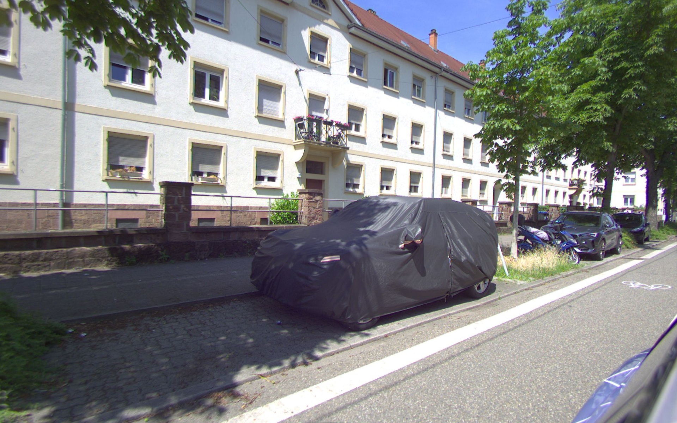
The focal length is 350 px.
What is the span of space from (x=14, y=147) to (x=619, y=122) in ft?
73.1

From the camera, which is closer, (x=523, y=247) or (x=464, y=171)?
(x=523, y=247)

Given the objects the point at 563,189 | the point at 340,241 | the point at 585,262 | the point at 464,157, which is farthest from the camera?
the point at 563,189

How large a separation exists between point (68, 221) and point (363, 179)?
1319 centimetres

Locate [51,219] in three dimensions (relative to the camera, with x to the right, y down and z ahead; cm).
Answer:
(-868, 34, 1076)

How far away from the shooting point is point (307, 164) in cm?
1893

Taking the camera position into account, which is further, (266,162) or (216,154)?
(266,162)

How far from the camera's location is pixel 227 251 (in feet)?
26.6

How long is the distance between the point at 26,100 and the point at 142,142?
10.5 ft

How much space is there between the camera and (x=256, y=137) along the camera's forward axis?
49.7 feet

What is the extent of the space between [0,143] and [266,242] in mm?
10788

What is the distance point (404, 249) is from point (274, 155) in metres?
12.1

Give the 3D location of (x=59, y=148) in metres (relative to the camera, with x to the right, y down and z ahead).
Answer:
(-8.52, -1.75, 10.87)

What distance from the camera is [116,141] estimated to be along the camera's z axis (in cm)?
1198

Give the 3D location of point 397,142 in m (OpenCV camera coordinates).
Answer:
(3.89, -3.79, 21.24)

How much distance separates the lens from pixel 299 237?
4619 millimetres

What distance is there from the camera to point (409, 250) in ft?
15.7

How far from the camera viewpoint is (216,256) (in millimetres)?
7935

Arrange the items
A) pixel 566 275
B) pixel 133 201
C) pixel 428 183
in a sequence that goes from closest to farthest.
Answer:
pixel 566 275 → pixel 133 201 → pixel 428 183

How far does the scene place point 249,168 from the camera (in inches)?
591

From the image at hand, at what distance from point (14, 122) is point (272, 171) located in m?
8.69

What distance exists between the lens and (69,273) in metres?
5.93

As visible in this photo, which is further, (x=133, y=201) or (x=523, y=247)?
(x=133, y=201)
